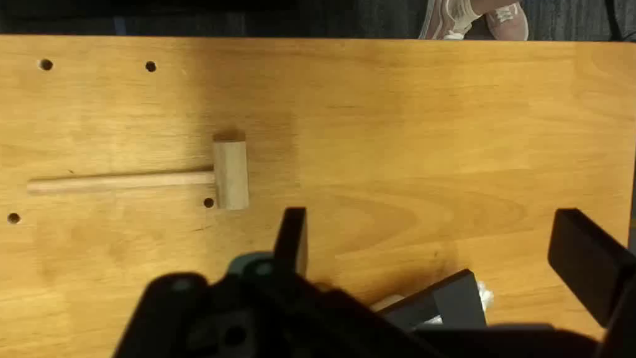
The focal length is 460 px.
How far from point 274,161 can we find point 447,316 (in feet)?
0.767

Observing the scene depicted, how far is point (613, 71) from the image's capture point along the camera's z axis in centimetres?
52.1

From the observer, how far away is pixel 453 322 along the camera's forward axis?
0.457 metres

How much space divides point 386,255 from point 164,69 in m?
0.288

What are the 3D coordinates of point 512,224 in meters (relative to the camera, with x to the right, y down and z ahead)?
(0.228, 0.054, 0.523)

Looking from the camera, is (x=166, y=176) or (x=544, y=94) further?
(x=544, y=94)

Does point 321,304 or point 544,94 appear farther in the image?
point 544,94

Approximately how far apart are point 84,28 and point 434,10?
0.868 metres

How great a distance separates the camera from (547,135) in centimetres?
51.4

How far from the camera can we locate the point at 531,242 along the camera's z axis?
0.534m

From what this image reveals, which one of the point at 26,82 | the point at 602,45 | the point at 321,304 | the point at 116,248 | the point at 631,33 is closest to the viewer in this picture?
the point at 321,304

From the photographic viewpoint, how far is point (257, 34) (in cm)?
117.2

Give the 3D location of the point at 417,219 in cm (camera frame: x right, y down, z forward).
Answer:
(10.9, 4.4, 49.4)

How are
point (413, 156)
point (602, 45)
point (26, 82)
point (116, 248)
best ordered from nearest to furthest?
point (26, 82), point (116, 248), point (413, 156), point (602, 45)

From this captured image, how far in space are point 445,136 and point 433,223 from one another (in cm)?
9.7

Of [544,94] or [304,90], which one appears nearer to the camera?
[304,90]

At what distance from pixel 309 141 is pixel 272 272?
344 mm

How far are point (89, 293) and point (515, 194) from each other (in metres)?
0.455

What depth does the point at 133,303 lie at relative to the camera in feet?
1.449

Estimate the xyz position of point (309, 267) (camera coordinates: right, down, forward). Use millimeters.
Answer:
(-8, 92, 475)

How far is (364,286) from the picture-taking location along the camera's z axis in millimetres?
493

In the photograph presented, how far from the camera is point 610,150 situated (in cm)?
53.9

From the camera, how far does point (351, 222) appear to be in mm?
477
